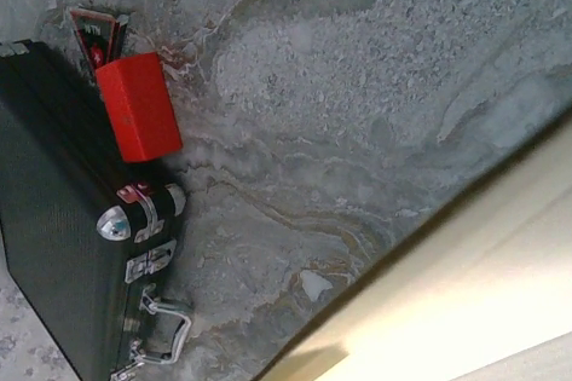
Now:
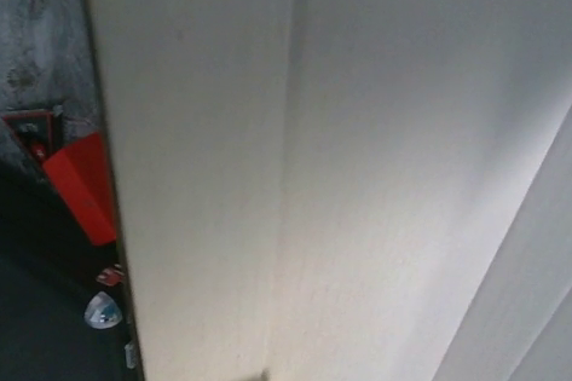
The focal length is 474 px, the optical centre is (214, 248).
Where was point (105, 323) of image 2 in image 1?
[114, 235]
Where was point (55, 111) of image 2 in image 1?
[120, 20]
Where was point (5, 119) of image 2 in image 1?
[73, 14]
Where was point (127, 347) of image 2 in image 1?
[129, 263]
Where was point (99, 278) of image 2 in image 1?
[120, 193]
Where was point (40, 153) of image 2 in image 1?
[97, 57]
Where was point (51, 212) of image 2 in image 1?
[93, 117]
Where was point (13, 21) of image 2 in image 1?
out of view
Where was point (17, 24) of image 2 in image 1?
out of view
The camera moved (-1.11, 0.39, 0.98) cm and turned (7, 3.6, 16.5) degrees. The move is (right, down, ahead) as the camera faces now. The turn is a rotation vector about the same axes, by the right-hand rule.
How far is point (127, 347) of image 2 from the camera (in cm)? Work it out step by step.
Same point in image 1: (129, 263)
Lens distortion: small
Without the rotation = (129, 263) rotated by (-7, -3.6, -16.5) degrees = (113, 350)
Disparity in x = 113 - 127 = -14 px
Pixels from centre = 113 - 214 = -101 px
Depth = (focal length * move right - pixels from centre * move ahead) / disparity = (474 * (-1.11) - (-101) * 0.98) / (-14) = (-526.14 - (-98.98)) / (-14) = -427.16 / (-14) = 30.5 cm
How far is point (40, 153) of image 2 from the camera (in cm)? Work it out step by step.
Same point in image 1: (97, 57)
Lens distortion: small
Without the rotation = (97, 57) rotated by (-7, -3.6, -16.5) degrees = (29, 162)
Disparity in x = 29 - 40 = -11 px
Pixels from centre = 29 - 214 = -185 px
Depth = (focal length * move right - pixels from centre * move ahead) / disparity = (474 * (-1.11) - (-185) * 0.98) / (-11) = (-526.14 - (-181.3)) / (-11) = -344.84 / (-11) = 31.3 cm
